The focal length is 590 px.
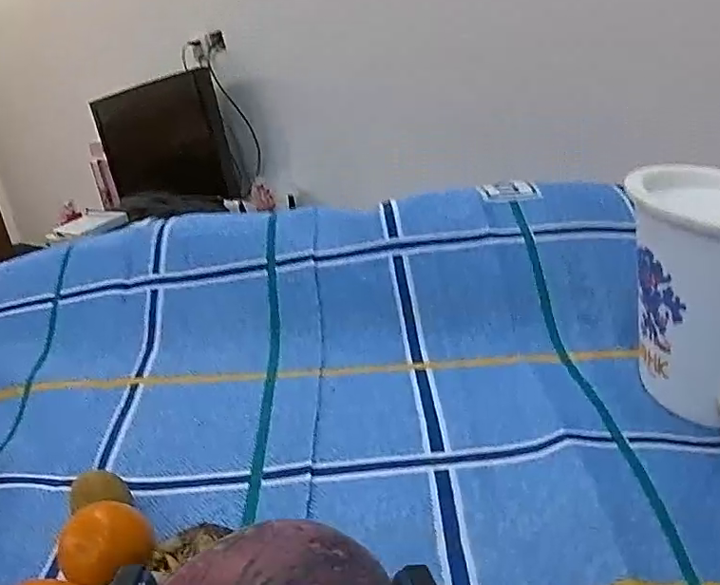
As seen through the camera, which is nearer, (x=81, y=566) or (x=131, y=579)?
(x=131, y=579)

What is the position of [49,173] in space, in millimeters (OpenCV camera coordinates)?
(-1741, -777, 3016)

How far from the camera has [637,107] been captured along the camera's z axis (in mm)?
1028

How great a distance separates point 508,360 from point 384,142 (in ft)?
4.17

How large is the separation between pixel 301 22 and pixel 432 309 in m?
1.41

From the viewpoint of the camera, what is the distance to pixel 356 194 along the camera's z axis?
5.330ft

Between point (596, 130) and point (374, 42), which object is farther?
point (374, 42)

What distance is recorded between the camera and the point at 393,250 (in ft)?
1.10

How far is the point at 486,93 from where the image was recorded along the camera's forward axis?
1246 millimetres

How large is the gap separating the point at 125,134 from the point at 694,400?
2134mm

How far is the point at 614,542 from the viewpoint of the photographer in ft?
0.53

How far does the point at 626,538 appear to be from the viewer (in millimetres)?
163

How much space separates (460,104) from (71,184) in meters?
2.35

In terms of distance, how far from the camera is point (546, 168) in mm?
1224

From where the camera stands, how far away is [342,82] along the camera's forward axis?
1.50 m

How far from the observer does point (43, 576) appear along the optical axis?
0.595 ft

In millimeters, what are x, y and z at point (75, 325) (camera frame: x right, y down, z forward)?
(-183, 16, 348)

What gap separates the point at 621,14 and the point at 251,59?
108.5 cm

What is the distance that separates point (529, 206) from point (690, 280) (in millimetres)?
145

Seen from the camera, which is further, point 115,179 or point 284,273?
point 115,179

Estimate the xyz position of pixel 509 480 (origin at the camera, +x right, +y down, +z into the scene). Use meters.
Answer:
(0.057, 0.067, 0.204)

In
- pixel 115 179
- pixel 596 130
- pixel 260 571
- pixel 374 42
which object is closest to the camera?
pixel 260 571

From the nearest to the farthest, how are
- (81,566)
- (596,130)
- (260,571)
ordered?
(260,571) < (81,566) < (596,130)
